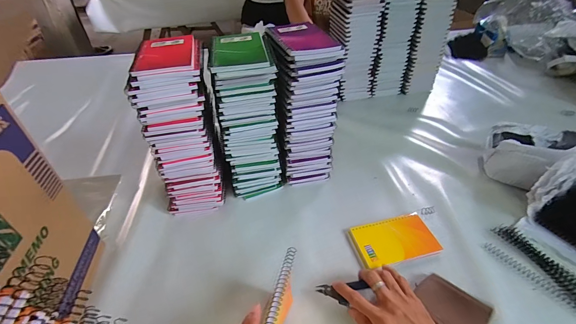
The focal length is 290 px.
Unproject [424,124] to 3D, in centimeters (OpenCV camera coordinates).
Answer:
(36.3, -10.0, 77.1)

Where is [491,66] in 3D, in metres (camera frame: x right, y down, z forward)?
(0.750, -0.353, 1.071)

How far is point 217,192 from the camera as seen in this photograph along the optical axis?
0.533 metres

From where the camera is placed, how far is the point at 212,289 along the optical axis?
44.4 cm

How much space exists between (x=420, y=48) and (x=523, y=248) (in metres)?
0.558

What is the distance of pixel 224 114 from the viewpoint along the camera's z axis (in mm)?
450

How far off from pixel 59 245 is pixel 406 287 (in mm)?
469

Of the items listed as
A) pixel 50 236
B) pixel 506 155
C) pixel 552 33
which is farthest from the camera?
pixel 552 33

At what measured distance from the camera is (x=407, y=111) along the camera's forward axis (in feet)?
2.667

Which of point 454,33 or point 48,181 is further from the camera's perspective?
point 454,33

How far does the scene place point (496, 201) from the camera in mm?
561

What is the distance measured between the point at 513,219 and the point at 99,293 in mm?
695

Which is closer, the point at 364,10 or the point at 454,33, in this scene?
the point at 364,10

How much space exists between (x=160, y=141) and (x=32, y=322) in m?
0.291

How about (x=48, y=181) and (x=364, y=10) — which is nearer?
(x=48, y=181)

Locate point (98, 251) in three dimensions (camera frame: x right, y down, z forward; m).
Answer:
(-0.312, 0.148, 0.478)

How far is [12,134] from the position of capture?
332mm

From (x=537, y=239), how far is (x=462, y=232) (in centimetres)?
11.4

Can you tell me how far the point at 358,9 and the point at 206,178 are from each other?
0.538m

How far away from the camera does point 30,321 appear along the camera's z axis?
21.1 cm

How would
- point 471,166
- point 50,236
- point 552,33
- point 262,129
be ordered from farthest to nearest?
1. point 552,33
2. point 471,166
3. point 262,129
4. point 50,236

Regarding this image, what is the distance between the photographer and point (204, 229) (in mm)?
519

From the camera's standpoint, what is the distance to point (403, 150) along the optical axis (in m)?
0.689
